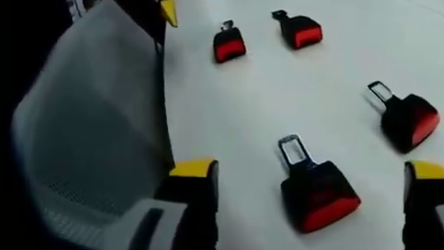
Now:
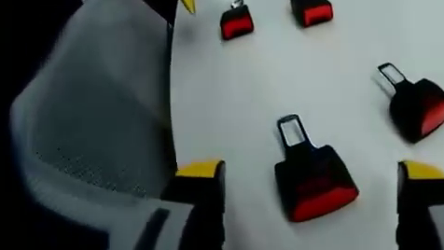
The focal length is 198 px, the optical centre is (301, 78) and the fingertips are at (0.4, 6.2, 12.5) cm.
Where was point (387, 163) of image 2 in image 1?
[382, 176]
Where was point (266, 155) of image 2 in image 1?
[269, 174]
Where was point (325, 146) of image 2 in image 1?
[325, 162]
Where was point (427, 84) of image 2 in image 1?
[415, 99]
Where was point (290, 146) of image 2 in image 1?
[293, 165]
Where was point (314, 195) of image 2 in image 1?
[319, 206]
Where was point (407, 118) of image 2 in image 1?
[398, 131]
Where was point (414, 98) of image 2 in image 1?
[404, 112]
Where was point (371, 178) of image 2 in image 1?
[369, 190]
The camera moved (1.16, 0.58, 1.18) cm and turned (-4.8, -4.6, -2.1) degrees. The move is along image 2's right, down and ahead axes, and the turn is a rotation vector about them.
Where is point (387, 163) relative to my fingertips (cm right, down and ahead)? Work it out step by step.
Same point in image 1: (382, 176)
Lens distortion: too large to triangulate
Depth ≈ 14.0 cm
Right of the camera ≈ 7.0 cm
Down from the camera ≈ 7.0 cm
Offset = (right, down, depth) - fingertips = (7.0, 7.0, 14.0) - (0.4, 6.2, 12.5) = (6.6, 0.8, 1.5) cm
Is that point where the fingertips would close? no
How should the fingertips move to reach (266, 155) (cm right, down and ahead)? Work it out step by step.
Same point in image 1: (269, 174)
Lens distortion: significant, but it mostly cancels in the depth
Without the rotation = (269, 174) rotated by (4.8, 4.6, 2.1) degrees = (283, 153)
Parallax in x = 283 - 266 = 17 px
Pixels from centre = 283 - 301 = -18 px
Depth = (focal length * move right - pixels from centre * move ahead) / parallax = (198 * 1.16 - (-18) * 1.18) / 17 = (229.68 - (-21.24)) / 17 = 250.92 / 17 = 14.8 cm
Right of the camera ≈ -2.8 cm
Down from the camera ≈ 6.1 cm
Offset = (right, down, depth) - fingertips = (-2.8, 6.1, 14.8) - (0.4, 6.2, 12.5) = (-3.2, -0.1, 2.3) cm
Is that point where the fingertips would close? no
